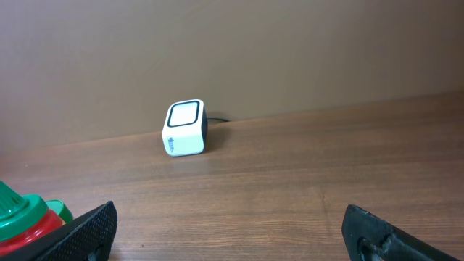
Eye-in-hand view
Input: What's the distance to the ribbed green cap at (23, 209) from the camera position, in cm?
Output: approx. 25.4 cm
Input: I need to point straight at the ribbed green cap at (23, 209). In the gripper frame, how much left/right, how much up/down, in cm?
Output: left by 22.6 cm; down by 11.4 cm
